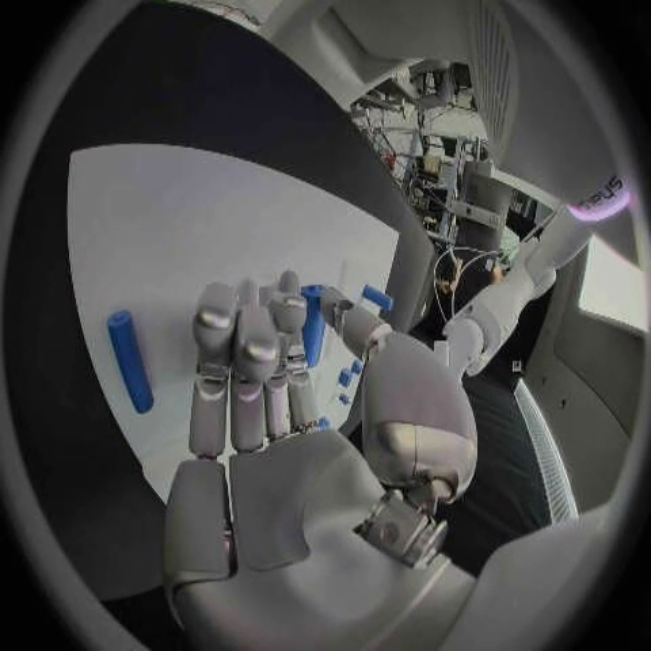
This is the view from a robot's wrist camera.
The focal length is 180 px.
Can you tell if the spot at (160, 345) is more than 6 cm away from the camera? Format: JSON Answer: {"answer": true}
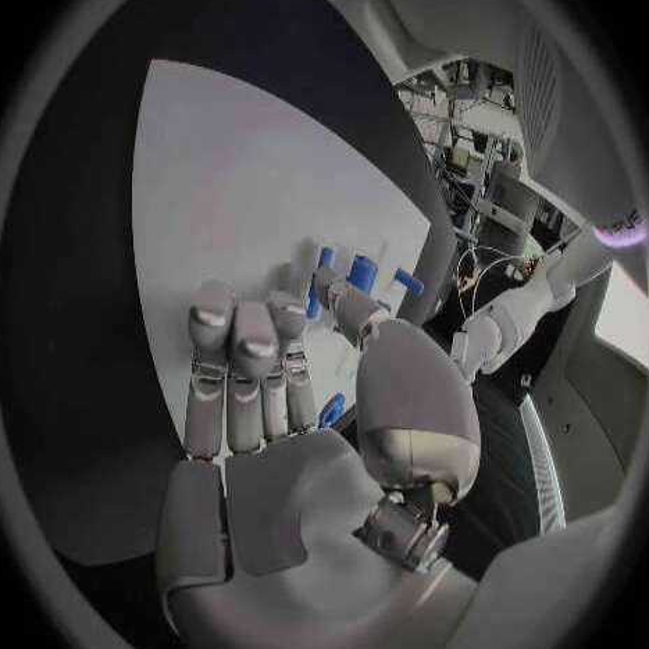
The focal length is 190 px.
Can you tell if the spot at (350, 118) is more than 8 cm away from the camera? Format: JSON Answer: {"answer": true}
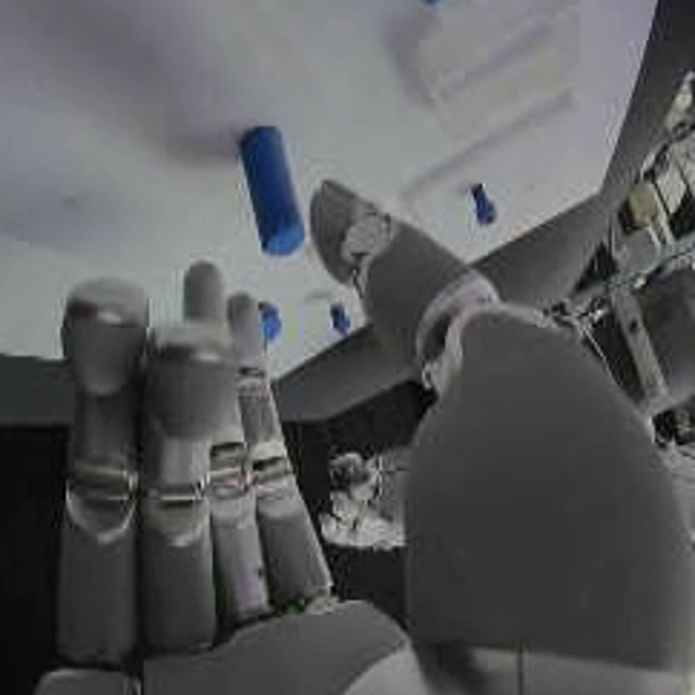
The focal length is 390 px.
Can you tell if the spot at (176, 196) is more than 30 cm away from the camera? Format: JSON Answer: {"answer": false}
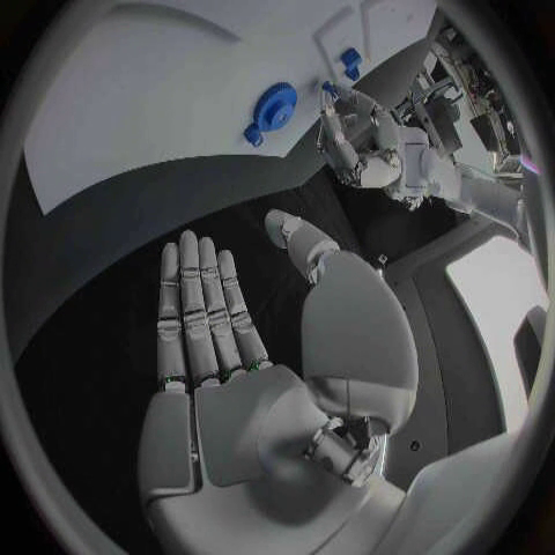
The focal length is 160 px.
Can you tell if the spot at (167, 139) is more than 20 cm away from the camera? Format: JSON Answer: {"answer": false}
